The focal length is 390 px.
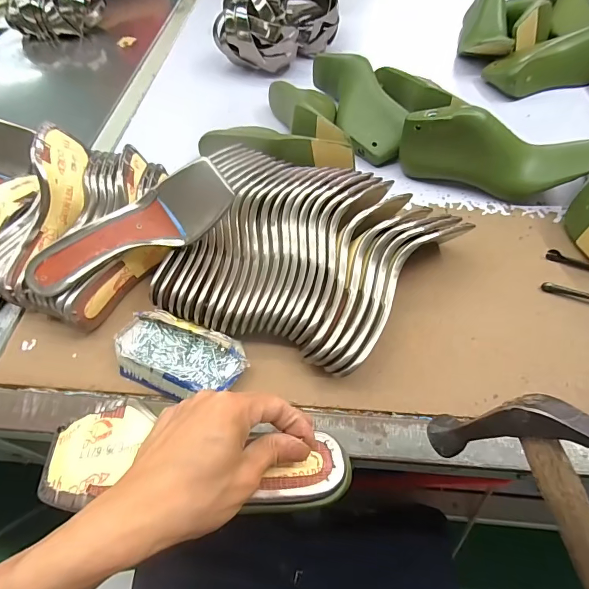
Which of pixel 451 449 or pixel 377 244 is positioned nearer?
pixel 451 449

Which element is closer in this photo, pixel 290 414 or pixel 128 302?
pixel 290 414

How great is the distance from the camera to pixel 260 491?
0.277 metres

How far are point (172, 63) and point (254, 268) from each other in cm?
59.4

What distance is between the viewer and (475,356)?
396 millimetres

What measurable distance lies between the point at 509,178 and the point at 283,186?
287mm

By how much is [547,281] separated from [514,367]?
11.9 centimetres

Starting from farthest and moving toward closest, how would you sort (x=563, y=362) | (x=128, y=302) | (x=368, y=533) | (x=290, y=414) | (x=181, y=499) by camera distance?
(x=368, y=533)
(x=128, y=302)
(x=563, y=362)
(x=290, y=414)
(x=181, y=499)

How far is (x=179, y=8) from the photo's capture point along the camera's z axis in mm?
930

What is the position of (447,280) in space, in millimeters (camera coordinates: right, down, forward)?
(178, -17, 454)

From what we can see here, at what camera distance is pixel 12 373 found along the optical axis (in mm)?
421

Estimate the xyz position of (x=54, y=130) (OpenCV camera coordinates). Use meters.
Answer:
(-0.300, -0.205, 0.488)

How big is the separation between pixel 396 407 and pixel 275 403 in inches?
6.18

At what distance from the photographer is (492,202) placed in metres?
0.518

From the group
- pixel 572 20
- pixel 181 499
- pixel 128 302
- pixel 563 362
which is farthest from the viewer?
pixel 572 20

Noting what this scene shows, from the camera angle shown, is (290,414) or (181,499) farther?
(290,414)

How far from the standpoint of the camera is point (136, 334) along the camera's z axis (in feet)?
1.393

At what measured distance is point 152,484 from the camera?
20.8 centimetres

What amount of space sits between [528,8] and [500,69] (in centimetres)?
13.8

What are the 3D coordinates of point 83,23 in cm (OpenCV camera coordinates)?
(-46.4, -59.5, 85.8)

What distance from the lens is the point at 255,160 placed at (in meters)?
0.486

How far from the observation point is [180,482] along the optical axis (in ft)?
0.688

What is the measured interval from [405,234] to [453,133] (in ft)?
0.606
